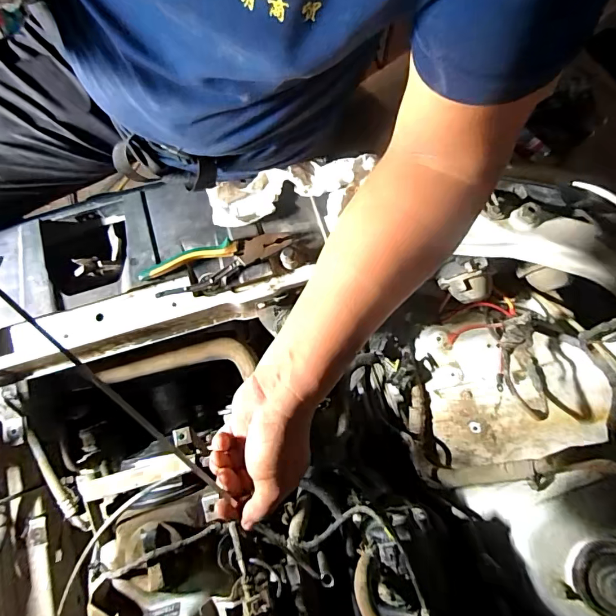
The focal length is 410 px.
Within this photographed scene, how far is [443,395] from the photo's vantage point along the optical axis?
73.9cm

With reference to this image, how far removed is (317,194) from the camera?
1.795ft

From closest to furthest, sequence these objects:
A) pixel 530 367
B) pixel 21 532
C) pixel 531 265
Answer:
pixel 531 265 → pixel 530 367 → pixel 21 532

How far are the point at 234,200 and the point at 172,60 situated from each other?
23.9cm

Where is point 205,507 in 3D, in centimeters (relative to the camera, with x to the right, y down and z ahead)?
(-12.6, 23.3, 50.1)

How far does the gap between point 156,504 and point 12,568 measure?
1.556ft

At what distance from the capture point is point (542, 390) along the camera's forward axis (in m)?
0.672

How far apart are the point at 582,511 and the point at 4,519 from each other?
92.7 cm

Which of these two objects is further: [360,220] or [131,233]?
[131,233]

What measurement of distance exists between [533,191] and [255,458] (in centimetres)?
49.0

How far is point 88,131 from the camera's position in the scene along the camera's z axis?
484 millimetres

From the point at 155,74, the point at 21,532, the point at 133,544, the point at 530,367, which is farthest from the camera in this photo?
the point at 21,532

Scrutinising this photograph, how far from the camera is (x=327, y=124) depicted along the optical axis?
1.643 feet

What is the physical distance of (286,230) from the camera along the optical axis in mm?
542

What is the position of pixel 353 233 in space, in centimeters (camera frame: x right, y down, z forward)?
(3.7, -6.8, 35.9)

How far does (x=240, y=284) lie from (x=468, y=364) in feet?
1.373

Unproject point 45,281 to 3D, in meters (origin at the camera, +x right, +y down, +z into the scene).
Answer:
(-0.347, -0.037, 0.498)

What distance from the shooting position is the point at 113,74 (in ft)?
1.108

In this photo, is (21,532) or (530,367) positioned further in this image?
(21,532)

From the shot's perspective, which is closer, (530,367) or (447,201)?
(447,201)

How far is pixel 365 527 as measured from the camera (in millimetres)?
554

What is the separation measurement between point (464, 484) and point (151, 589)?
1.481 ft

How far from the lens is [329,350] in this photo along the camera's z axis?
0.355 meters
